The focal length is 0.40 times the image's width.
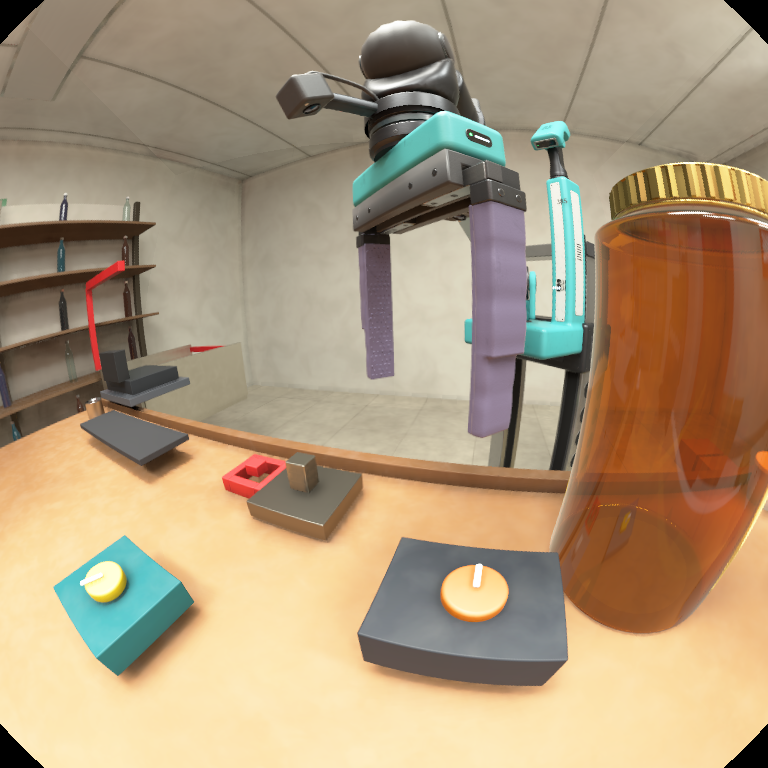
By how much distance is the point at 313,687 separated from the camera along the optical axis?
7.14 inches

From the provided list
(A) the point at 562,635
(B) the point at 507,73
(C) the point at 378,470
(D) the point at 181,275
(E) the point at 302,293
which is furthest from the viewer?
(E) the point at 302,293

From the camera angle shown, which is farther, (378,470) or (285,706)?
(378,470)

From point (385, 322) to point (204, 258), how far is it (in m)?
4.00

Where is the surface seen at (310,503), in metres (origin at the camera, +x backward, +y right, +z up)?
(-0.423, -0.108, -0.176)

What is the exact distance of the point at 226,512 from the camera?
438 millimetres

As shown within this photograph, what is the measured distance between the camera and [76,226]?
3.722ft

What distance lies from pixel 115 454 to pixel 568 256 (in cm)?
140.9

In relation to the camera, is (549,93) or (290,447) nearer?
(290,447)

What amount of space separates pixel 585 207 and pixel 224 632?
12.323 feet

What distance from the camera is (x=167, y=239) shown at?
8.594 feet

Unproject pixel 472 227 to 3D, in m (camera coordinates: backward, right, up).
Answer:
(-0.132, 0.043, 0.076)

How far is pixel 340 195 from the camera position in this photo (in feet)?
10.38

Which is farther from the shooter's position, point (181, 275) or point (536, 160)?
point (181, 275)

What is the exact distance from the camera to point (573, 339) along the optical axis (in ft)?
2.70

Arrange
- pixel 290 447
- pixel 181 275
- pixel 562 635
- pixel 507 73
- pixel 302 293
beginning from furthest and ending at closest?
pixel 302 293, pixel 181 275, pixel 507 73, pixel 290 447, pixel 562 635

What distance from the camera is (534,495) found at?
457mm

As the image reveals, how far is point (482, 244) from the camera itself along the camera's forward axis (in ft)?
0.42

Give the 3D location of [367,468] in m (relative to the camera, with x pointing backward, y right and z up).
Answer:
(-0.558, -0.031, -0.157)

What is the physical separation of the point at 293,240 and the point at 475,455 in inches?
128.17

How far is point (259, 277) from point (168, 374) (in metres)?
3.31

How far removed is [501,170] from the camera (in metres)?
0.12

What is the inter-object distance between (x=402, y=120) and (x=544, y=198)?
11.015ft
